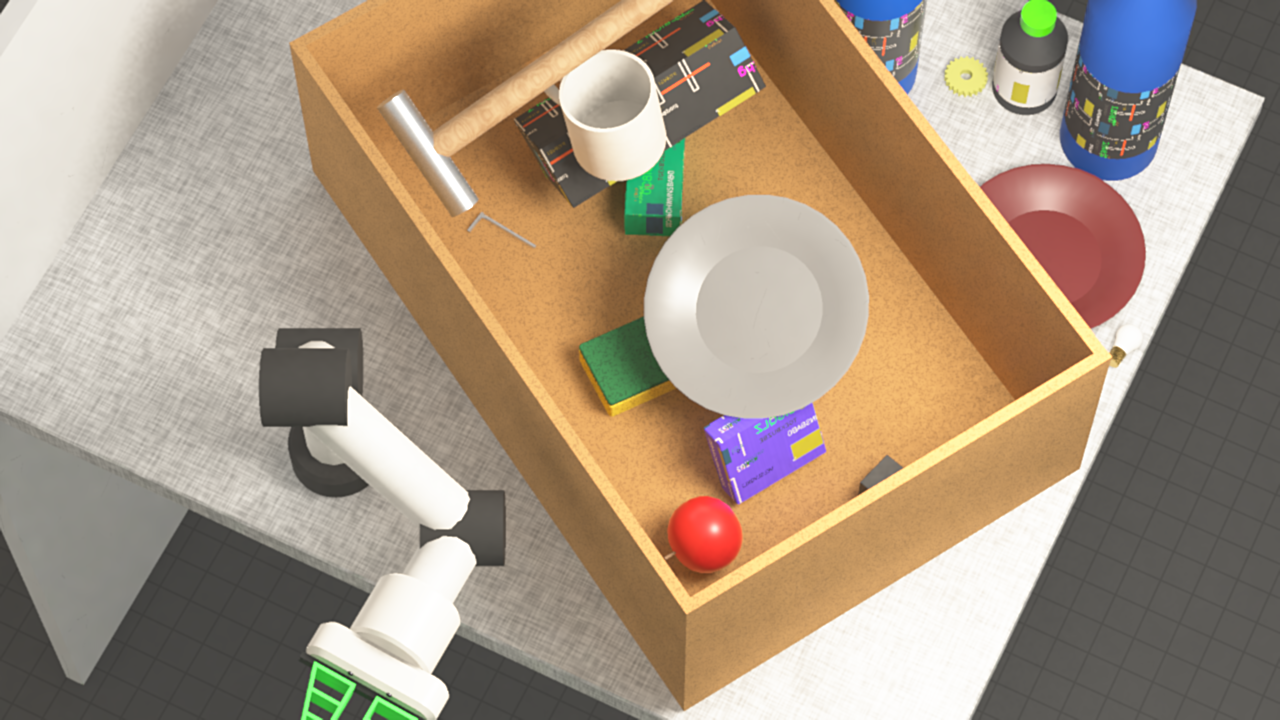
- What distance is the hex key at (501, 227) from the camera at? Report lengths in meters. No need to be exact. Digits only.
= 3.0
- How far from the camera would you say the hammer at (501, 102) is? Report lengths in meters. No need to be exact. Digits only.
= 2.8
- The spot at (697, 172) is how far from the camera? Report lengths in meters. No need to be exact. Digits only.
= 3.0
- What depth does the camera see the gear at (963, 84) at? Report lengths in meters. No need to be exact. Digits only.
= 3.0
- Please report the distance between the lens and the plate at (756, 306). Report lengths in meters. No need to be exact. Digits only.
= 2.8
